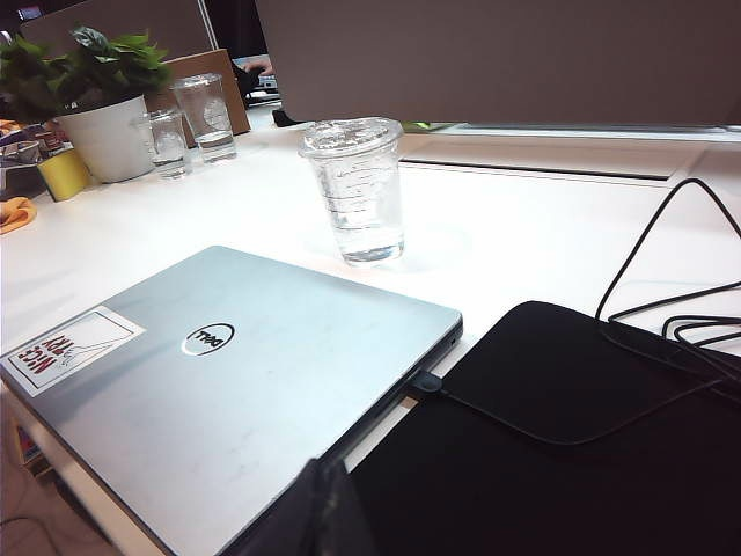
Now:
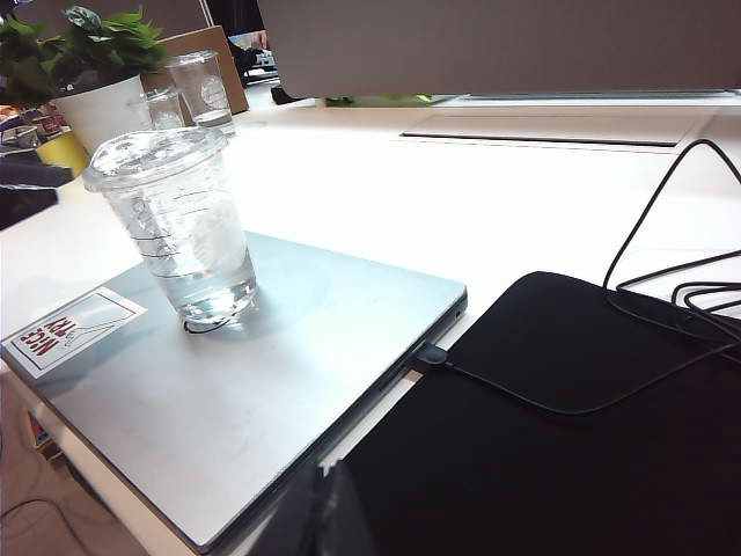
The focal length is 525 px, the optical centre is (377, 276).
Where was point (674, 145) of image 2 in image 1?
[666, 179]
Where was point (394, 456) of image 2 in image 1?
[388, 485]
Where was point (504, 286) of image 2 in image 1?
[498, 315]
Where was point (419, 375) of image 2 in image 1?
[414, 402]
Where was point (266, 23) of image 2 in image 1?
[270, 48]
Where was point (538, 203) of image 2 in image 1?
[533, 233]
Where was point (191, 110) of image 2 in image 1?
[193, 131]
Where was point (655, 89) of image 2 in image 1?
[648, 124]
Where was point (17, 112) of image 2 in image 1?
[20, 128]
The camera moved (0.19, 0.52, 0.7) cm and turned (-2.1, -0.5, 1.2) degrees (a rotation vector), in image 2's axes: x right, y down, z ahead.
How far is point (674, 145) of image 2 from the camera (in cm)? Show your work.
Same point in image 1: (666, 179)
Lens distortion: small
With the camera's turn undone = (666, 179) rotated by (2.1, 0.5, -1.2) degrees = (672, 152)
Disparity in y = 152 - 145 = 7 px, too small to triangulate
Estimated depth: about 54.0 cm
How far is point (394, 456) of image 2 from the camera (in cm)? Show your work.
Same point in image 1: (388, 485)
Lens distortion: small
With the camera's turn undone = (388, 485) rotated by (2.1, 0.5, -1.2) degrees = (397, 463)
Disparity in y = 463 - 456 = 7 px, too small to triangulate
Estimated depth: about 26.8 cm
